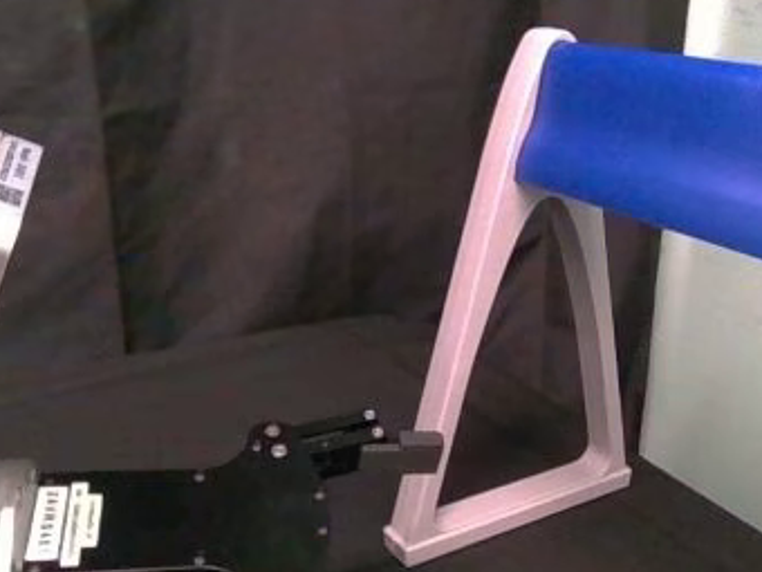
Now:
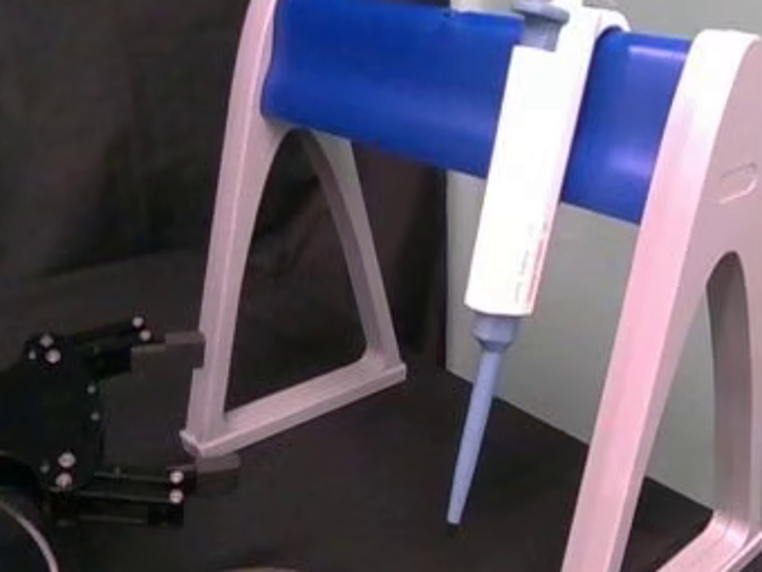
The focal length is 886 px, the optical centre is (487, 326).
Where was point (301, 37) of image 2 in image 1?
[575, 95]
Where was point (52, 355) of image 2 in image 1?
[278, 449]
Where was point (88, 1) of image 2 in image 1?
[319, 56]
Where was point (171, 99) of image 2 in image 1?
[388, 159]
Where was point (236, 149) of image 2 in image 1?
[483, 216]
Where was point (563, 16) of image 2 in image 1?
out of view
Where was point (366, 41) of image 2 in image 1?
[659, 103]
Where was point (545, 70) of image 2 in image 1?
out of view
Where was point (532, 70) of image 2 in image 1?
out of view
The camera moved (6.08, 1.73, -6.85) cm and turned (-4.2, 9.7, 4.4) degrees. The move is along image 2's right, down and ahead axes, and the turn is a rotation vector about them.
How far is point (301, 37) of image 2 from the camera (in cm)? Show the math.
In image 1: (575, 95)
Lens distortion: small
With the camera's turn undone = (575, 95) rotated by (4.2, -9.7, -4.4) degrees = (404, 24)
Disparity in x = 404 - 301 = 103 px
Pixels from centre = 404 - 487 = -83 px
Depth = (focal length * move right - pixels from centre * move ahead) / disparity = (886 * 6.08 - (-83) * (-6.85)) / 103 = (5386.88 - 568.55) / 103 = 4818.33 / 103 = 46.8 cm
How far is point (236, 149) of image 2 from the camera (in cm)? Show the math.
In image 1: (483, 216)
Lens distortion: small
With the camera's turn undone = (483, 216) rotated by (4.2, -9.7, -4.4) degrees = (319, 153)
Disparity in x = 319 - 236 = 83 px
Pixels from centre = 319 - 487 = -168 px
Depth = (focal length * move right - pixels from centre * move ahead) / disparity = (886 * 6.08 - (-168) * (-6.85)) / 83 = (5386.88 - 1150.8) / 83 = 4236.08 / 83 = 51.0 cm
